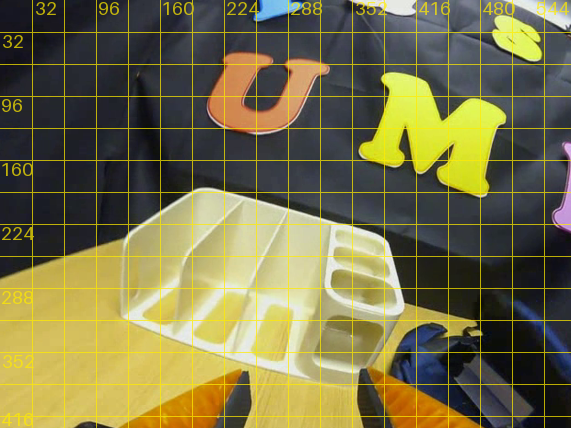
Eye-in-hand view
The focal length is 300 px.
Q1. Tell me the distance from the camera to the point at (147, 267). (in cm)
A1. 38.1 centimeters

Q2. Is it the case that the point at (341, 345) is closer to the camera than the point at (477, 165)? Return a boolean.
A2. true

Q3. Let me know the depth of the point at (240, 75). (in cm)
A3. 73.9 centimeters

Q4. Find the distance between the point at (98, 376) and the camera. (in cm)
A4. 21.4 centimeters

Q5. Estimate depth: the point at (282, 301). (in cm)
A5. 49.5 centimeters

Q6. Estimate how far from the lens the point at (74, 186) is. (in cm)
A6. 68.5 centimeters

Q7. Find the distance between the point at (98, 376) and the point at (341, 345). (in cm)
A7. 28.3 centimeters

